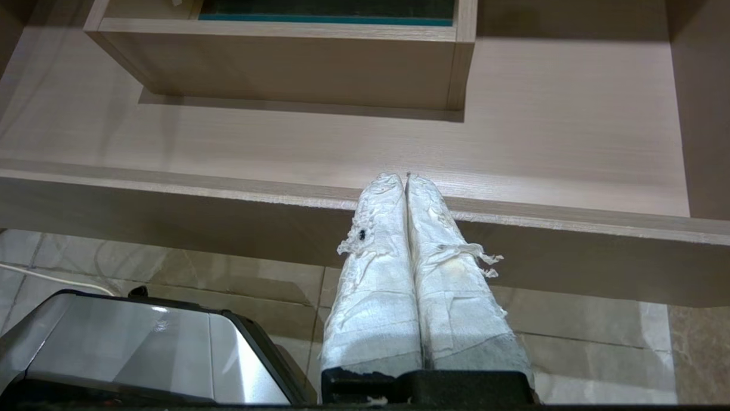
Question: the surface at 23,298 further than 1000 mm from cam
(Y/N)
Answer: N

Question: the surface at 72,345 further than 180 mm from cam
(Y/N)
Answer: Y

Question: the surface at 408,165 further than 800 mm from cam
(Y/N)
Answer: N

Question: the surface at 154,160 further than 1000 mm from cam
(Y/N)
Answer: N

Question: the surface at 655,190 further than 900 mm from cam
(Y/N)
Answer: N

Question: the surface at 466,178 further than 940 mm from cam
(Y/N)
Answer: N

